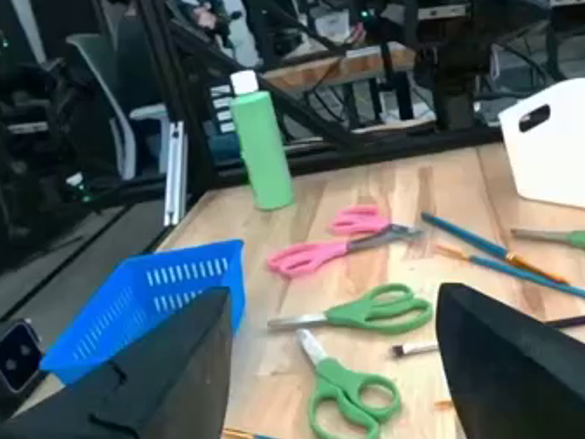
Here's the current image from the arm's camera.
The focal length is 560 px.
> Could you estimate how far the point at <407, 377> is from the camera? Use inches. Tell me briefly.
The camera is separated from the point at <407, 377> by 13.9 in.
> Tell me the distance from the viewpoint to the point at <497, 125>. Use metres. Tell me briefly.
The point at <497, 125> is at a depth of 0.702 m.
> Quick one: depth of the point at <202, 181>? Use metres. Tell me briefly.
The camera sees the point at <202, 181> at a depth of 0.820 m.
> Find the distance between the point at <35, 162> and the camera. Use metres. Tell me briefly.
The camera is separated from the point at <35, 162> by 0.749 m.
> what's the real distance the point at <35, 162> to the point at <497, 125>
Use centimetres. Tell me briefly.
A string stretched from the point at <35, 162> to the point at <497, 125> would measure 59.8 cm.
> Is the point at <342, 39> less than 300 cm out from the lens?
Yes.
